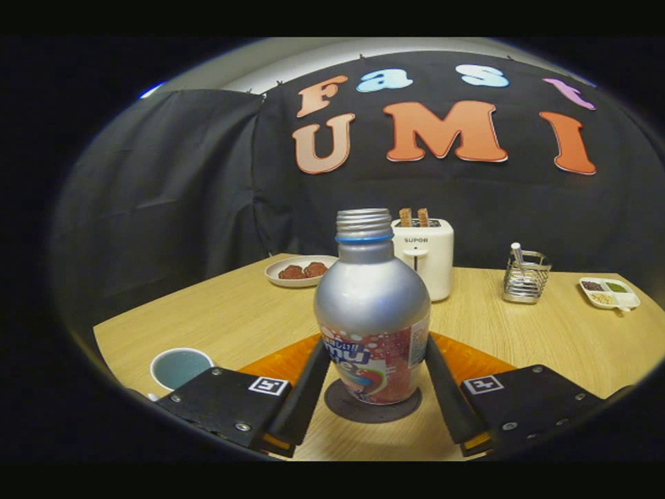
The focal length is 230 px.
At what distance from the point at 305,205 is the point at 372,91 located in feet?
1.92

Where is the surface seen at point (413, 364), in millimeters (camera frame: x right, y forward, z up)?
(47, 116, -82)

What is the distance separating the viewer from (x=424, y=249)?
36.7 centimetres

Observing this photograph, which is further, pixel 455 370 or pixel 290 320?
pixel 290 320

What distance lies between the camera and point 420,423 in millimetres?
129

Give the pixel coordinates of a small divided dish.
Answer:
(609, 292)

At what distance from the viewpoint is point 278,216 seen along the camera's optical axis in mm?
954

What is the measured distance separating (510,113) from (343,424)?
868 millimetres

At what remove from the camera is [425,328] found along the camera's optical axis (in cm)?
11.1

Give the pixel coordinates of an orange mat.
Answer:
(476, 360)

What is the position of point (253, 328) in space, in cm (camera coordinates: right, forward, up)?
(-14.3, 35.9, -15.3)

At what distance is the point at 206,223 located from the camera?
0.83 metres

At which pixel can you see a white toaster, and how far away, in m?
(427, 258), 0.372 m

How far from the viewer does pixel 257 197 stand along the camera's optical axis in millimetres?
947

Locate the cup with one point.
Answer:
(180, 367)

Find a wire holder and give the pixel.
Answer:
(526, 276)

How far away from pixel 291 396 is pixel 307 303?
380 mm

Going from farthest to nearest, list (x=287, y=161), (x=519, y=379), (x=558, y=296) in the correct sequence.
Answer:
(x=287, y=161) > (x=558, y=296) > (x=519, y=379)

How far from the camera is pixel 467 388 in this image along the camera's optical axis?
0.06 m

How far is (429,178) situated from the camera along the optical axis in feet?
2.03

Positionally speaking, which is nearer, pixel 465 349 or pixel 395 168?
pixel 465 349

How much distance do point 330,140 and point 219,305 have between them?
71.9 centimetres

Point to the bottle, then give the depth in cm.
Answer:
[373,312], 9.9 cm
